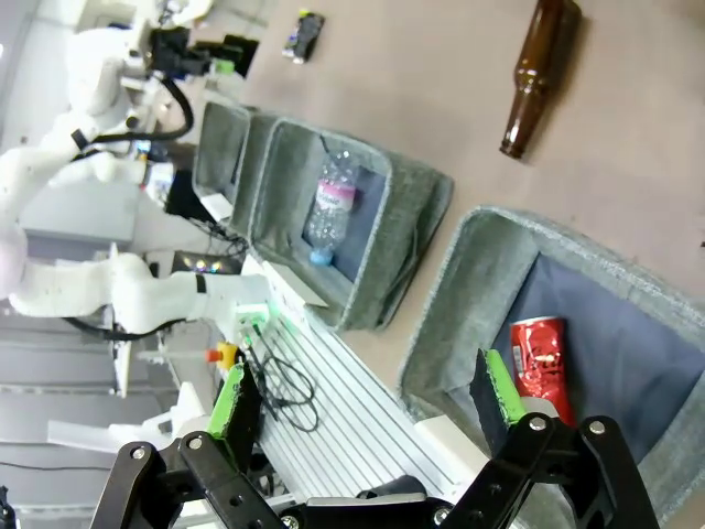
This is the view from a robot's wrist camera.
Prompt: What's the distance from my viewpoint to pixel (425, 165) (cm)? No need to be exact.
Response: 49 cm

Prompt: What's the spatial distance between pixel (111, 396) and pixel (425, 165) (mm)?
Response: 4155 mm

